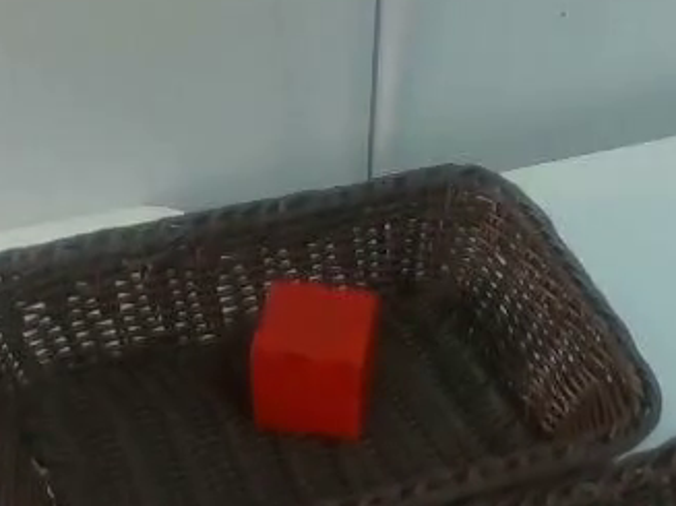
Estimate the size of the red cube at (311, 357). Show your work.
Real size ~ 6.5 cm
Edge pixels: (302, 432), (320, 286)
Size in pixels = sqrt((320 - 302)**2 + (432 - 286)**2) = 147 px
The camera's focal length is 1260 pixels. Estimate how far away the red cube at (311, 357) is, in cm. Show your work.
Depth = focal length * real size / size in pixels = 1260 * 6.5 / 147 = 55.7 cm
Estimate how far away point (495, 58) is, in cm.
70.3
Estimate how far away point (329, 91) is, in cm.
67.5
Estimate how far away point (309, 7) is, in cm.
63.0
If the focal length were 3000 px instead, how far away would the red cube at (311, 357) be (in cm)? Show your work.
Depth = focal length * real size / size in pixels = 3000 * 6.5 / 147 = 132.7 cm
